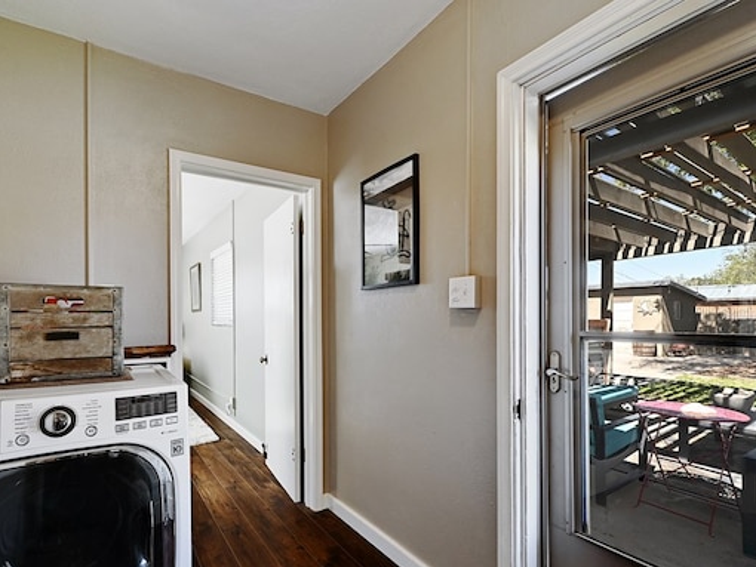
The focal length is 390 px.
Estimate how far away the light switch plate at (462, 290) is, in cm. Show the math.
Endpoints: (463, 275), (463, 309)
Physical span ~ 13.1 cm
Span in the image = 309 - 275 = 34 px
Distance from the camera = focal length * physical span / span in the image = 390 * 13.1 / 34 = 150.3 cm
